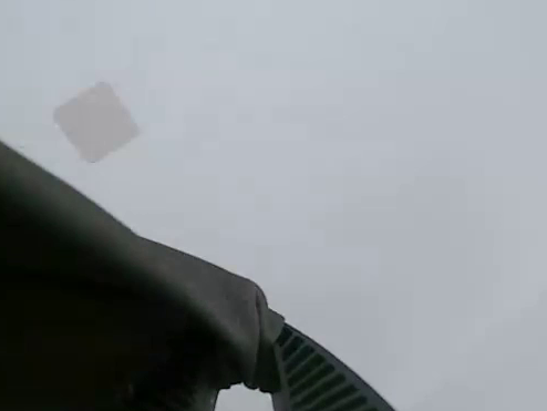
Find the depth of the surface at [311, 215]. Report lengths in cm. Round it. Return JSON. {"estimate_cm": 48}
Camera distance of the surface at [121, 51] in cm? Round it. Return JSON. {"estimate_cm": 45}
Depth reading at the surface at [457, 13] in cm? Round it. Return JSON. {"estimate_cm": 49}
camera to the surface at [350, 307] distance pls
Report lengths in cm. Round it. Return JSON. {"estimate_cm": 50}
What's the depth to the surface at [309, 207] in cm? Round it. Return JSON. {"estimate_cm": 48}
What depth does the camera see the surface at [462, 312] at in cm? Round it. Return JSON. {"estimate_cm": 52}
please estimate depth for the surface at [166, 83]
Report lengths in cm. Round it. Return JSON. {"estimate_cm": 46}
